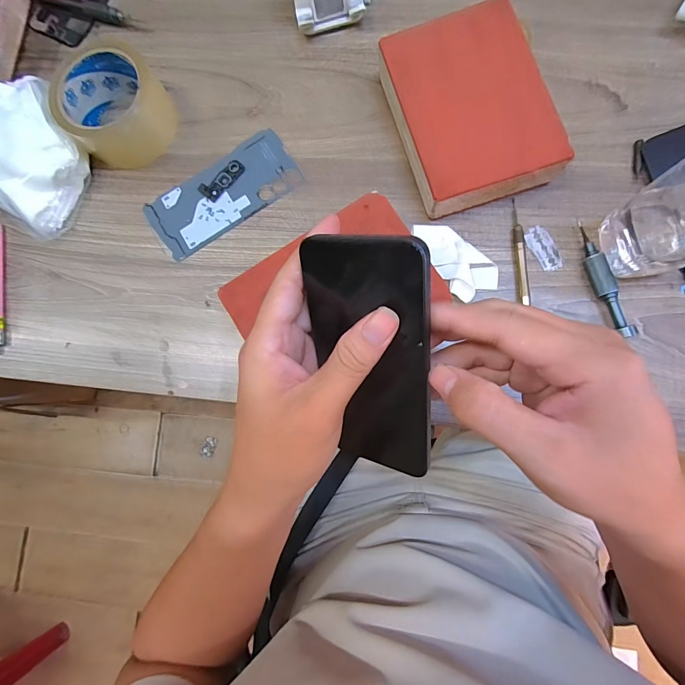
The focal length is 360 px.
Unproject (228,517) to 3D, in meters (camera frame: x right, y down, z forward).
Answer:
(-0.070, 0.107, 0.218)

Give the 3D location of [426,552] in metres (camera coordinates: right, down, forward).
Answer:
(0.079, 0.197, 0.337)

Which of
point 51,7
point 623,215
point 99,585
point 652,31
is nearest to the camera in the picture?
point 623,215

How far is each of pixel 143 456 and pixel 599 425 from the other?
1196 millimetres

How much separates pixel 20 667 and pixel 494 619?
1.277m

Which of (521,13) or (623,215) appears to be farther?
(521,13)

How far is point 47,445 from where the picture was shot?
1138 millimetres

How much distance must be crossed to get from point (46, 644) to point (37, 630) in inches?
6.34

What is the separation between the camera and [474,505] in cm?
43.3

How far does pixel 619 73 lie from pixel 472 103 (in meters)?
0.150

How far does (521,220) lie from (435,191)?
88 millimetres

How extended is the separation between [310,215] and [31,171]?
269 mm

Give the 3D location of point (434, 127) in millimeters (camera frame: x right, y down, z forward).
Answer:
(77, -181, 302)

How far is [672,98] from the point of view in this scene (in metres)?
0.320

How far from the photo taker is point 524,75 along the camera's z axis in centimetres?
30.0

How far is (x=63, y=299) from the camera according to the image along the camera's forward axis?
35.5 cm

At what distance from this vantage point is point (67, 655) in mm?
1074

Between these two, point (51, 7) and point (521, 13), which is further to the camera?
point (51, 7)

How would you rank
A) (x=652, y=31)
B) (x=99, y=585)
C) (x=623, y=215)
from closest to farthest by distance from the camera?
(x=623, y=215)
(x=652, y=31)
(x=99, y=585)

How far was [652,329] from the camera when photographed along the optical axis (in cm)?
29.7

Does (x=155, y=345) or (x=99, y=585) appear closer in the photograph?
(x=155, y=345)

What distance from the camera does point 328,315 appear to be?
242mm

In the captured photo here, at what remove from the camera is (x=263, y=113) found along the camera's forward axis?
0.361 meters
